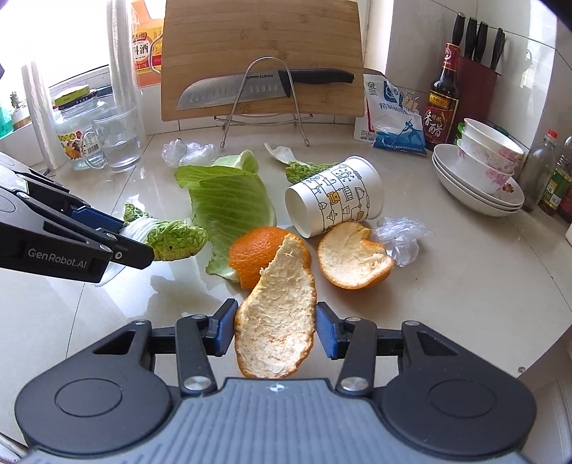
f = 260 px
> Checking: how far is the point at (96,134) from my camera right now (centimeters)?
31.7 cm.
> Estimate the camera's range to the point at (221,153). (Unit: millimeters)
408 mm.
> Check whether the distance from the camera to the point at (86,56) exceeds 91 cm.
No.
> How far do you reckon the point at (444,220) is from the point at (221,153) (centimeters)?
35.0 cm.
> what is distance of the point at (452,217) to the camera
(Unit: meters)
0.312 m.
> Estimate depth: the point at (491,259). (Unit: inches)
10.0 in.
